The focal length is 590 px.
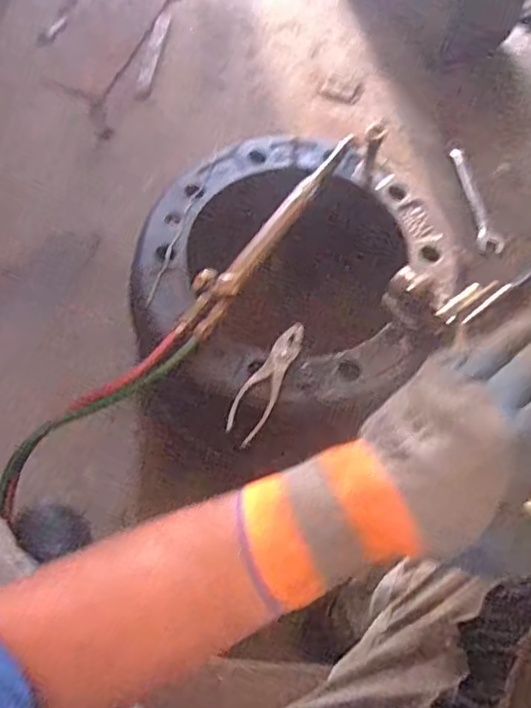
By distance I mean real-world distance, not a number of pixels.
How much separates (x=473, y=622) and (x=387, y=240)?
55.2 cm

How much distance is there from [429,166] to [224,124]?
16.54 inches

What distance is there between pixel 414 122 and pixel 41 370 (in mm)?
862

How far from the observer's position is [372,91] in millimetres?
1188

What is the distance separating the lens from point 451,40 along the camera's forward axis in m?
1.19

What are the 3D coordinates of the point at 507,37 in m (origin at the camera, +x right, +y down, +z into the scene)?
(0.520, -0.682, 1.239)

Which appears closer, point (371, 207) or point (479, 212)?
point (371, 207)

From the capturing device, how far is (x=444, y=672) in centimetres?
39.0

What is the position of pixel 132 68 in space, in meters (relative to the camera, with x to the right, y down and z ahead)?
(-0.280, -0.599, 1.222)

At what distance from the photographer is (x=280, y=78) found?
4.020 ft

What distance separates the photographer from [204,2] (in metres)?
1.28

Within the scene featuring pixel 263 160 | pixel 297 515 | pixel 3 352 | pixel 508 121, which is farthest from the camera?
pixel 508 121

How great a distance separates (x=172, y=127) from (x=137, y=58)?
184 millimetres

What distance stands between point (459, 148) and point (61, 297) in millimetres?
821

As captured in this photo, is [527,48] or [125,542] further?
[527,48]

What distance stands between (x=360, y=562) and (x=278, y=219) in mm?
534

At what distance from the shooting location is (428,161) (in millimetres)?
1131

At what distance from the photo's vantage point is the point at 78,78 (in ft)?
3.97

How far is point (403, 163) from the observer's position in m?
1.12

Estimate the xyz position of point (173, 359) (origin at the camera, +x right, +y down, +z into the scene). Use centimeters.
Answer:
(-10.4, 0.6, 67.2)

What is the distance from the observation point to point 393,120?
45.88 inches

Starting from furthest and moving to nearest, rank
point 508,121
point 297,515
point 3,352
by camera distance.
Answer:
point 508,121, point 3,352, point 297,515
